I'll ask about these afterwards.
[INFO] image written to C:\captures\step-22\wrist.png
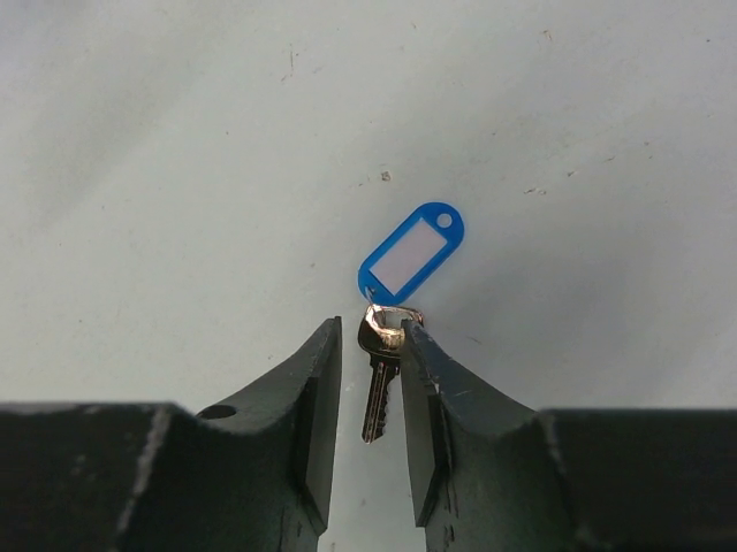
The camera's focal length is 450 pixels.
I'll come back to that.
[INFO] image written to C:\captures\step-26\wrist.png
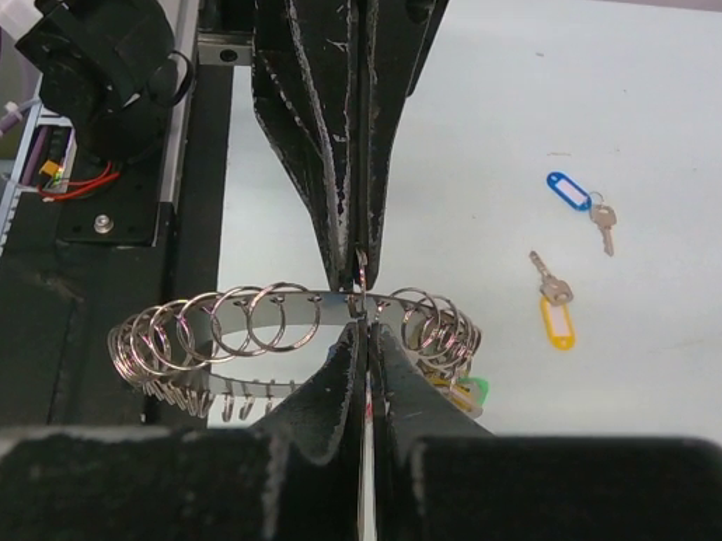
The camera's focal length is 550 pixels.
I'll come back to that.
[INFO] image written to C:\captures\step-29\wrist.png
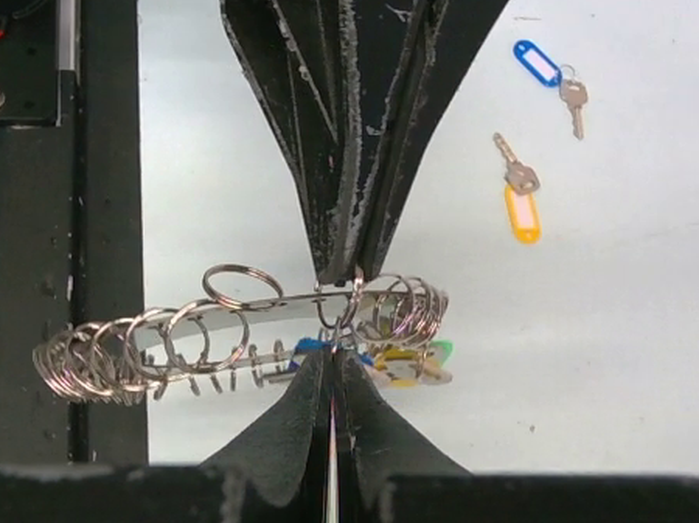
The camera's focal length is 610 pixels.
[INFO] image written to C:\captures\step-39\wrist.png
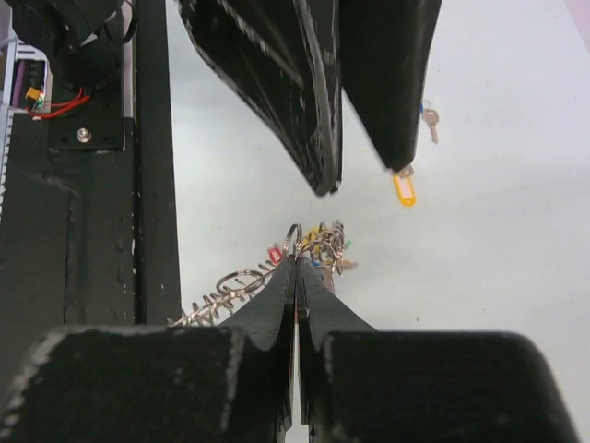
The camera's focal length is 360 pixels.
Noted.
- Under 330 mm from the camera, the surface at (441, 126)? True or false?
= false
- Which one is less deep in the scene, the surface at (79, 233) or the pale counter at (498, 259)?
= surface at (79, 233)
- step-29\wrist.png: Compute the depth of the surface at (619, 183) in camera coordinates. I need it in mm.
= 487
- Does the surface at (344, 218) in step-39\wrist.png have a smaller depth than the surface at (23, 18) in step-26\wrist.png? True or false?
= false
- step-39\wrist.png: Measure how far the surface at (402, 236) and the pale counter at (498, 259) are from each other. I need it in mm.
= 129
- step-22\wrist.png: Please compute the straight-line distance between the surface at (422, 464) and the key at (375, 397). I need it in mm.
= 91
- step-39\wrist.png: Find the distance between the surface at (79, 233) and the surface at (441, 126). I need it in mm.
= 456
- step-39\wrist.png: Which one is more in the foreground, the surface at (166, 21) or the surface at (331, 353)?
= surface at (331, 353)
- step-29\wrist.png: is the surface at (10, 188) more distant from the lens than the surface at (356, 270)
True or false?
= true
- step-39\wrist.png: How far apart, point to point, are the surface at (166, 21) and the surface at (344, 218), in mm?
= 340
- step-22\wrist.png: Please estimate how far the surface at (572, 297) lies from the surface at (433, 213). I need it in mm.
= 61
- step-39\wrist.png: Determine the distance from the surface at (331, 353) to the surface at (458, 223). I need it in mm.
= 455
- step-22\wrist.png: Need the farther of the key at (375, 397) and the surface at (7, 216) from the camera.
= surface at (7, 216)
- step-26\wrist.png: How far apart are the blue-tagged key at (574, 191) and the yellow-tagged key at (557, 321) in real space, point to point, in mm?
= 138
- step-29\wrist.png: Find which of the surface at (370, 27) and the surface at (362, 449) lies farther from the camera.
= surface at (370, 27)
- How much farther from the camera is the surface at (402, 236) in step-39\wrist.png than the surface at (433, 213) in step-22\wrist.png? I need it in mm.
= 248
